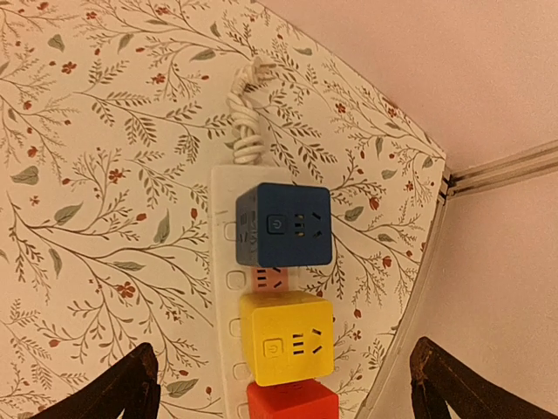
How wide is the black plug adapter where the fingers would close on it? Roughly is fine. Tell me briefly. It measures about 7 centimetres.
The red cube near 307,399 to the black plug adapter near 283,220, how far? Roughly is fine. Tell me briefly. roughly 14 centimetres
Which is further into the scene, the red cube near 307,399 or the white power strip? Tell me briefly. The white power strip is more distant.
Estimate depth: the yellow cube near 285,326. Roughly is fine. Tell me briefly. 19 centimetres.
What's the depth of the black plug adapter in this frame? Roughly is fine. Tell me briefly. 20 centimetres or so.
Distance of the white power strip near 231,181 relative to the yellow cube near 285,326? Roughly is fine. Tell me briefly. My estimate is 13 centimetres.
